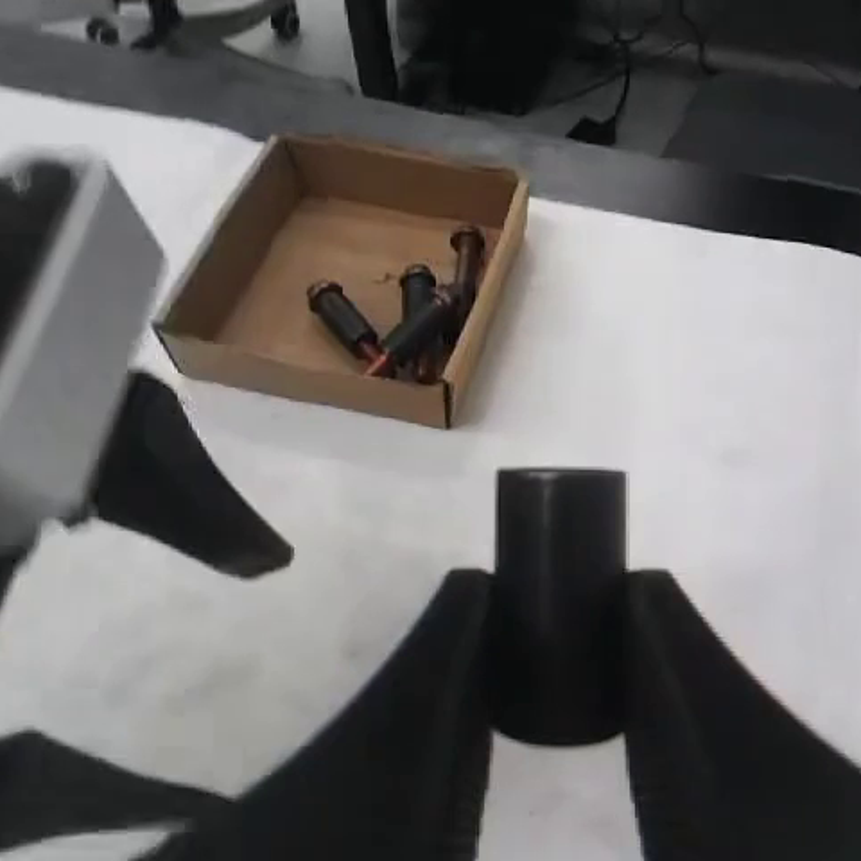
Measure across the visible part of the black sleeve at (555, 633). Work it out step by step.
True size ≈ 3.3 cm
Edge pixels: (553, 745), (558, 469)
Apparent size = √((558 - 553)² + (745 - 469)²) = 276 px
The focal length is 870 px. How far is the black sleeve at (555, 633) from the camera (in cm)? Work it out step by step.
Distance = focal length × true size / apparent size = 870 × 3.3 / 276 = 10.4 cm
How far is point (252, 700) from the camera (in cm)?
36.7
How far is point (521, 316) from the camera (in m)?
0.494
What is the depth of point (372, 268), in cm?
51.1
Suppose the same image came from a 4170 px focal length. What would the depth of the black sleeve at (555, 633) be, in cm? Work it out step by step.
Distance = focal length × true size / apparent size = 4170 × 3.3 / 276 = 49.9 cm
